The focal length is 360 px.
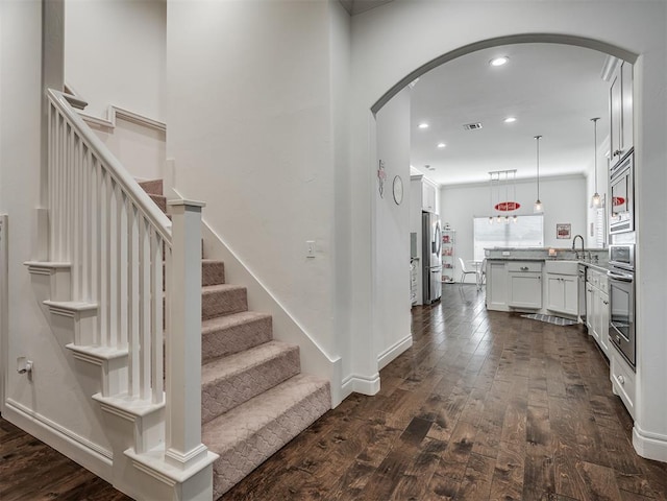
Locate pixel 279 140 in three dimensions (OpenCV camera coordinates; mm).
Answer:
(-406, -832, 2750)

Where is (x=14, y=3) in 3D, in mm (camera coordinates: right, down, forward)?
(-2035, -1571, 2316)

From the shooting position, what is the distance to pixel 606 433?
215cm

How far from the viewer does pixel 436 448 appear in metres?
2.00

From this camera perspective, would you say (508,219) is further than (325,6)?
Yes

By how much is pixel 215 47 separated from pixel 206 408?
111 inches

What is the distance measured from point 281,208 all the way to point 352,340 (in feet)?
3.73

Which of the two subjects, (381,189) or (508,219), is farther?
(508,219)

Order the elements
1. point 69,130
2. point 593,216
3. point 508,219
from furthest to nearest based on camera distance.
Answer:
point 508,219 > point 593,216 > point 69,130

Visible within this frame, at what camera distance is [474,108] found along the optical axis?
523cm

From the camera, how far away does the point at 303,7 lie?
265 centimetres

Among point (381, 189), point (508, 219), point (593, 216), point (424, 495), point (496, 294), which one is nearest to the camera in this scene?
point (424, 495)

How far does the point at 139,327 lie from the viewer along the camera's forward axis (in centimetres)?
171

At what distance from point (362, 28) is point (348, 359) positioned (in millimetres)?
2494

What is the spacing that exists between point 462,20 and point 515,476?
2652mm

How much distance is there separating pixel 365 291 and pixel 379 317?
597 millimetres

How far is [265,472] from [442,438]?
1.01 m

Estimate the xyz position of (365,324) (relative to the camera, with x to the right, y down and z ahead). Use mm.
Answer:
(239, 553, 2738)

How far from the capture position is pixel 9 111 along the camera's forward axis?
2.33 meters

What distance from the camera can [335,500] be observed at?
1.60 metres

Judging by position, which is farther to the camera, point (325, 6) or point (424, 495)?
point (325, 6)

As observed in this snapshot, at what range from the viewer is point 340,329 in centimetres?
264

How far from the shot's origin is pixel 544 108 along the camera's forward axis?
5.20 meters
